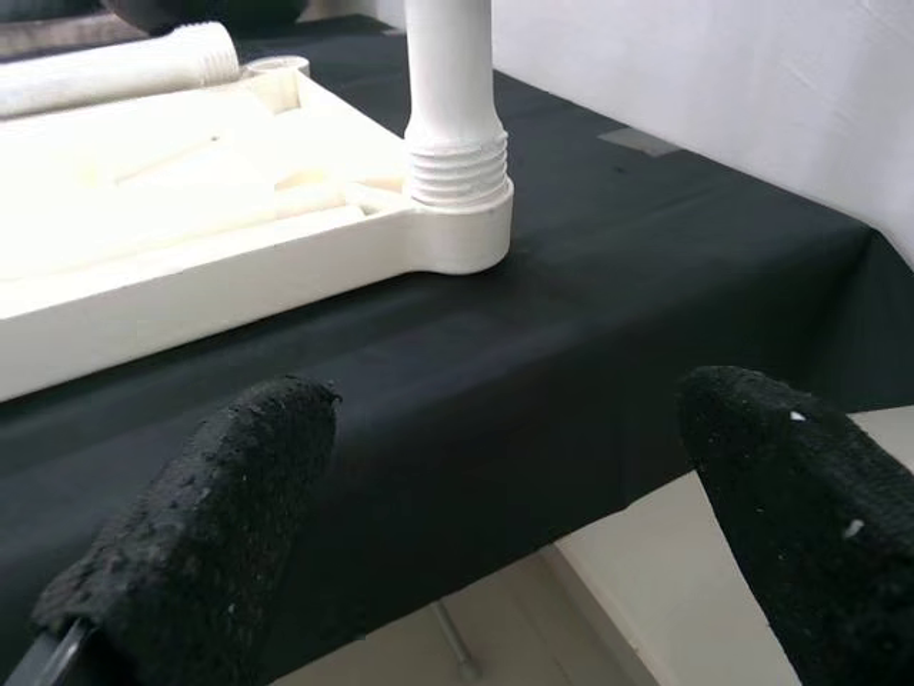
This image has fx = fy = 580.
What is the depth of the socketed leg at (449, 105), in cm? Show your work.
Actual size ≈ 3.6 cm
Endpoints: (411, 108), (495, 102)
Size in pixels = √((495 − 411)² + (108 − 102)²) = 84 px
Distance = focal length × actual size / size in pixels = 580 × 3.6 / 84 = 24.9 cm
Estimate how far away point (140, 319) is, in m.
0.23
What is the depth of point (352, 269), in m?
0.26
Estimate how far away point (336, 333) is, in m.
0.25
